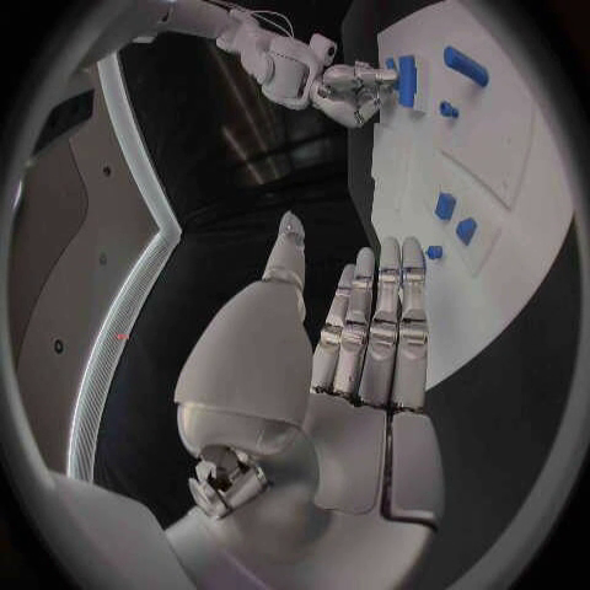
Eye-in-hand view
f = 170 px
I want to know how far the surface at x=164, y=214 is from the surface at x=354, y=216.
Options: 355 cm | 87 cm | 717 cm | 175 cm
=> 175 cm
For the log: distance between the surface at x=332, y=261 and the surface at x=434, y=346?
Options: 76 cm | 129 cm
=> 76 cm
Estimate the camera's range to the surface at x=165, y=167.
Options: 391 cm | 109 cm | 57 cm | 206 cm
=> 109 cm
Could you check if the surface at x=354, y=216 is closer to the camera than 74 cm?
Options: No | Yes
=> No
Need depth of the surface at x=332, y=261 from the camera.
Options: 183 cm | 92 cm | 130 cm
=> 92 cm
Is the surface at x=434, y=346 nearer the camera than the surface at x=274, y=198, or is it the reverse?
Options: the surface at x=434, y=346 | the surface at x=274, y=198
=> the surface at x=434, y=346
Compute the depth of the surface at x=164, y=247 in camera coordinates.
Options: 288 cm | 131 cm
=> 131 cm
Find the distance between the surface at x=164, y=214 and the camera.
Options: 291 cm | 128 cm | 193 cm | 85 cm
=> 128 cm
